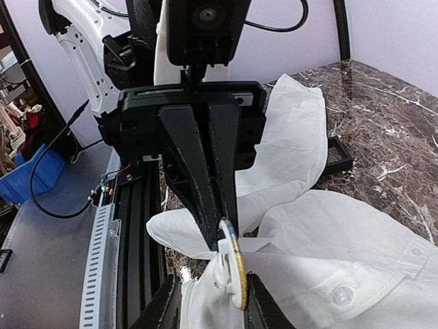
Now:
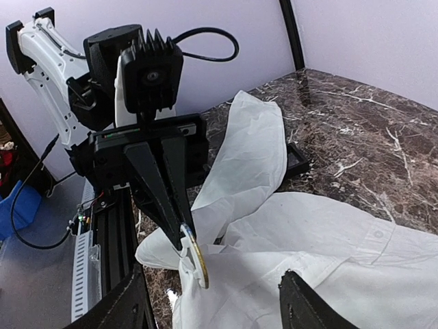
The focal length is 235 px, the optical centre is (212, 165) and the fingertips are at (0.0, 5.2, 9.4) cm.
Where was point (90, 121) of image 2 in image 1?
[126, 83]
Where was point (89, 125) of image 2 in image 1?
[124, 86]
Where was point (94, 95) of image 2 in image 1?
[134, 54]
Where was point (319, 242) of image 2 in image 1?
[357, 248]
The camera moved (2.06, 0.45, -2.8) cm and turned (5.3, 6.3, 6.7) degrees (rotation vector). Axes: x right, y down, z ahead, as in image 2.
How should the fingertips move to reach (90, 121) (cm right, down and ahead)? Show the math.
In image 1: (126, 83)
Lens distortion: too large to triangulate
Estimated depth ≈ 26.0 cm
Right of the camera ≈ -15.1 cm
Down from the camera ≈ -5.4 cm
From the fingertips = (right, down, depth) - fingertips = (-15.1, -5.4, 26.0) - (0.0, 5.2, 9.4) = (-15.1, -10.6, 16.6) cm
Between the fingers? no
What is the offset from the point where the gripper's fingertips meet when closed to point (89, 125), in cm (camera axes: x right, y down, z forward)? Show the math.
In image 1: (124, 86)
Lens distortion: too large to triangulate
Estimated depth ≈ 26.8 cm
Right of the camera ≈ -15.8 cm
Down from the camera ≈ -5.1 cm
From the fingertips = (right, down, depth) - fingertips = (-15.8, -5.1, 26.8) - (0.0, 5.2, 9.4) = (-15.8, -10.3, 17.4) cm
Between the fingers? no
